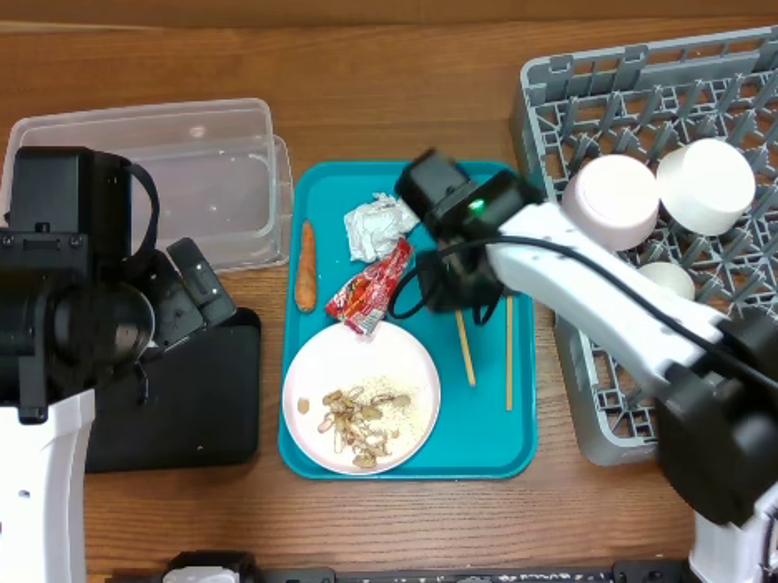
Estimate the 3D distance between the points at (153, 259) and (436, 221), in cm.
25.2
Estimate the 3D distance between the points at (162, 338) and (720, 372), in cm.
38.2
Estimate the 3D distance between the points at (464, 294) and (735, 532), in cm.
32.7
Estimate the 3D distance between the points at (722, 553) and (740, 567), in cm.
1.6
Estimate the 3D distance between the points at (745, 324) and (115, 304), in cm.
37.0
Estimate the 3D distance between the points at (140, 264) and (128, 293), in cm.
5.7
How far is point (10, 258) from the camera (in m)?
0.407
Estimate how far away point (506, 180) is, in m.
0.608
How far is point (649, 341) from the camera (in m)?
0.487
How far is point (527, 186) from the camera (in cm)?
59.7
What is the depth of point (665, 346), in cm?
48.0
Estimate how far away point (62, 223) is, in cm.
40.7
